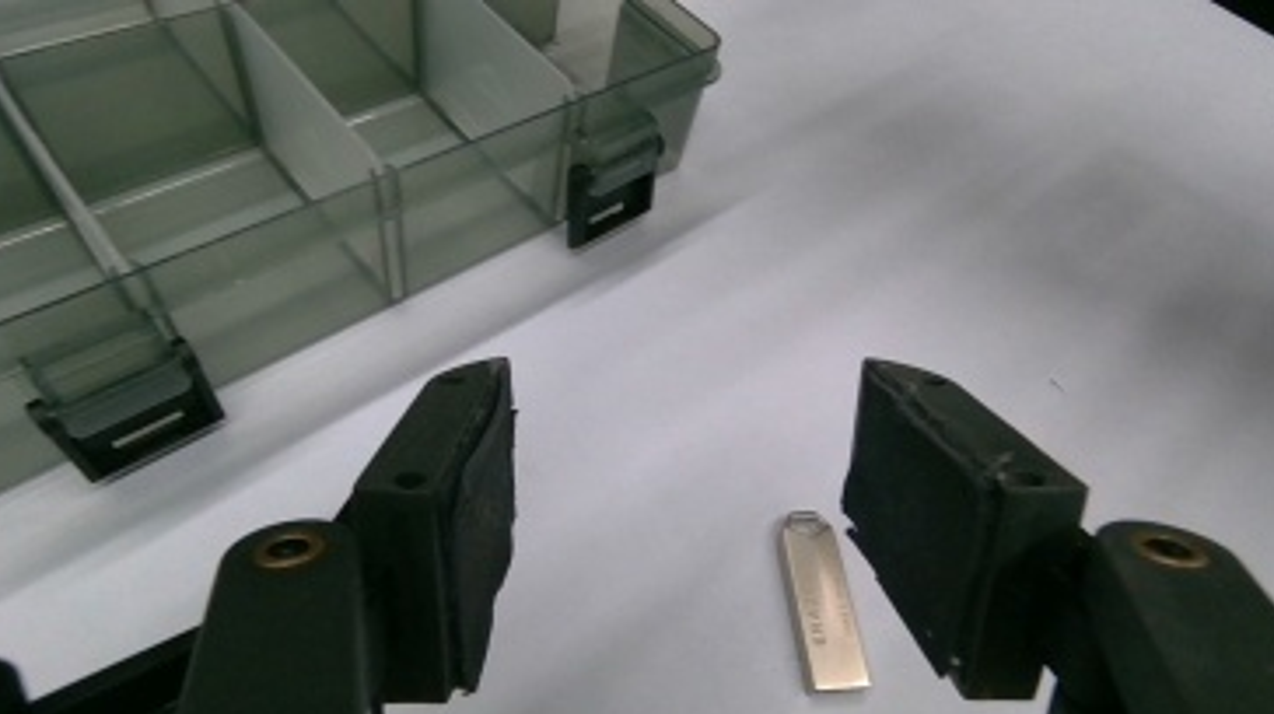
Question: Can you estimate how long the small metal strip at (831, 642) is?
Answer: 3.8 cm

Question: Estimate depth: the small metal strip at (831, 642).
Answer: 15.6 cm

